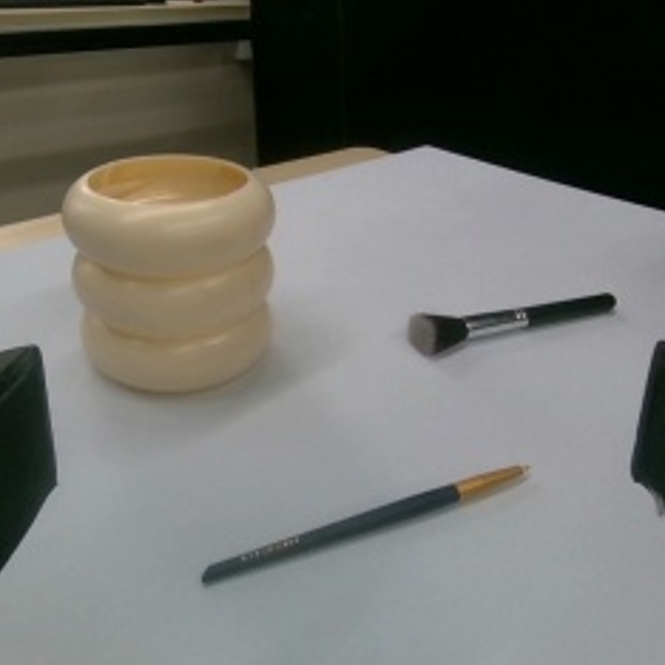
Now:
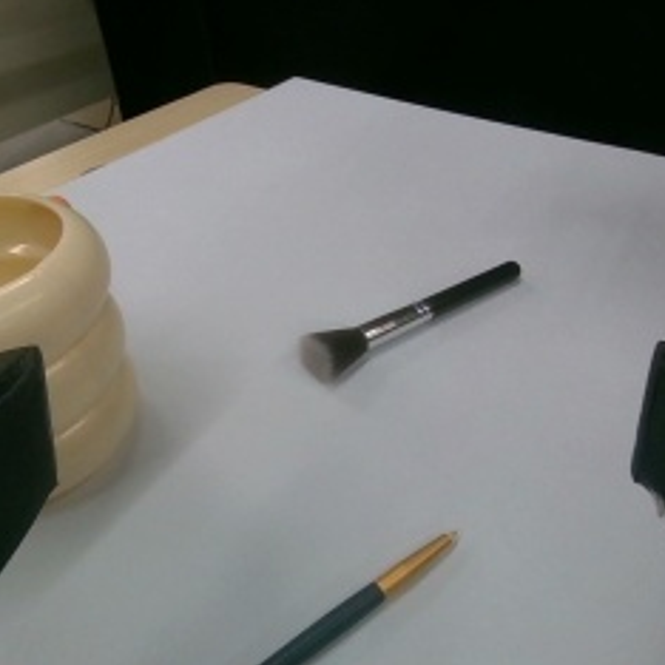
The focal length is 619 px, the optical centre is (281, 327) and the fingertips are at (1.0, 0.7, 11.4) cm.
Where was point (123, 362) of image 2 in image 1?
[265, 304]
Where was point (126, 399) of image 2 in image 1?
[262, 330]
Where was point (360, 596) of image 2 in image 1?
[439, 492]
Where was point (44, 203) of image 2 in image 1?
[233, 166]
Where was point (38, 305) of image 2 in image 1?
[217, 223]
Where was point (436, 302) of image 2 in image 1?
[533, 312]
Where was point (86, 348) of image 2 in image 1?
[244, 273]
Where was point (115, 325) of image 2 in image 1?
[266, 271]
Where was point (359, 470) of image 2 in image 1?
[448, 416]
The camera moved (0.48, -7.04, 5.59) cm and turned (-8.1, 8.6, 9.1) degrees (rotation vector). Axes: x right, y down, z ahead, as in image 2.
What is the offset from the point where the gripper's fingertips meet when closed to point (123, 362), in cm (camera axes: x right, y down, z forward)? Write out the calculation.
Same point in image 1: (265, 304)
Lens distortion: small
Without the rotation = (265, 304) rotated by (8.1, -8.6, -9.1) degrees = (160, 225)
Shift in y = 225 - 362 = -137 px
Pixels from centre = 225 - 327 = -102 px
Depth = (focal length * move down - pixels from centre * move ahead) / shift = (619 * (-7.04) - (-102) * 5.59) / (-137) = (-4357.76 - (-570.18)) / (-137) = -3787.58 / (-137) = 27.6 cm
Right of the camera = (x - centre x) * depth / focal length = (123 - 281) * 27.6 / 619 = -7.0 cm
Down from the camera = (y - centre y) * depth / focal length = (362 - 327) * 27.6 / 619 = 1.6 cm
Offset = (right, down, depth) - fingertips = (-7.0, 1.6, 27.6) - (1.0, 0.7, 11.4) = (-8.0, 0.9, 16.2) cm
If I closed now, would that point be between the fingertips? no
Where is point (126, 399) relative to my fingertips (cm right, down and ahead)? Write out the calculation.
Same point in image 1: (262, 330)
Lens distortion: small
Without the rotation = (262, 330) rotated by (8.1, -8.6, -9.1) degrees = (161, 252)
Shift in y = 252 - 399 = -147 px
Pixels from centre = 252 - 327 = -75 px
Depth = (focal length * move down - pixels from centre * move ahead) / shift = (619 * (-7.04) - (-75) * 5.59) / (-147) = (-4357.76 - (-419.25)) / (-147) = -3938.51 / (-147) = 26.8 cm
Right of the camera = (x - centre x) * depth / focal length = (126 - 281) * 26.8 / 619 = -6.7 cm
Down from the camera = (y - centre y) * depth / focal length = (399 - 327) * 26.8 / 619 = 3.1 cm
Offset = (right, down, depth) - fingertips = (-6.7, 3.1, 26.8) - (1.0, 0.7, 11.4) = (-7.7, 2.4, 15.4) cm
If I closed now, would that point be between the fingertips? no
